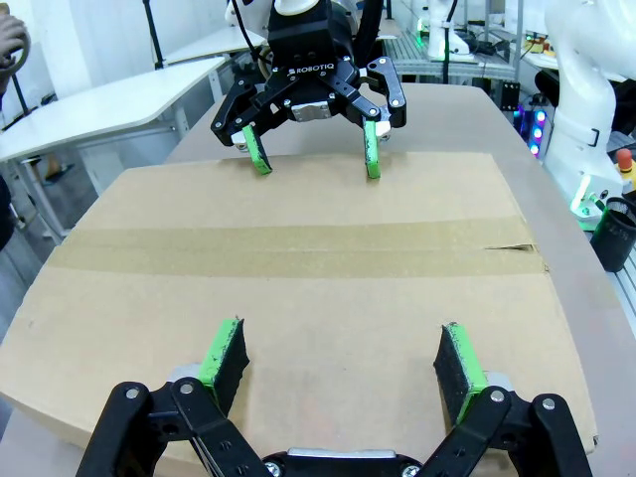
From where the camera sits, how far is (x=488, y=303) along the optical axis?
16.9cm

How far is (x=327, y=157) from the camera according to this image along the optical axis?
297mm

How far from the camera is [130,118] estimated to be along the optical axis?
0.811m

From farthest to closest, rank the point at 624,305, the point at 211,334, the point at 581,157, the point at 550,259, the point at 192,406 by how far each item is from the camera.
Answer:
the point at 581,157, the point at 624,305, the point at 550,259, the point at 211,334, the point at 192,406

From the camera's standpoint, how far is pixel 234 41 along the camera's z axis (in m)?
1.594

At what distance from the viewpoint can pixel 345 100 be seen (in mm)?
270

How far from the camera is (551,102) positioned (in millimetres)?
1708

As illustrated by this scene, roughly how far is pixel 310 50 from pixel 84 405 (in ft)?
0.958

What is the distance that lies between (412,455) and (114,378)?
14.0 centimetres

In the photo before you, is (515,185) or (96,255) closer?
(96,255)

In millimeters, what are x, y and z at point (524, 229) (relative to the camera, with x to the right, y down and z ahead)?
(131, -9, 204)

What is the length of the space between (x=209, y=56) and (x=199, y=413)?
1.730 m

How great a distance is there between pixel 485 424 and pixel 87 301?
22.1cm

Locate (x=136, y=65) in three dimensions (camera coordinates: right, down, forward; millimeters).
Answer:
(-993, -976, 1624)

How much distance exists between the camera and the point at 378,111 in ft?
0.839

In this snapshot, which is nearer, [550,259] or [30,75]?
[550,259]

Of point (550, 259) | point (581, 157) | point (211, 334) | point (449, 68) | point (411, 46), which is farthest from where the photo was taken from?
point (411, 46)

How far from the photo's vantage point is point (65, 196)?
7.437 ft

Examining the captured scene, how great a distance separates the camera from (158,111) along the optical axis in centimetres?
81.6

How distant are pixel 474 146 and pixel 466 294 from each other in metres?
0.401

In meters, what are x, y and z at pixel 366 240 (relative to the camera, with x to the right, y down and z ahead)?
(0.028, -0.002, 0.214)

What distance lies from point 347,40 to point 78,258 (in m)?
0.286
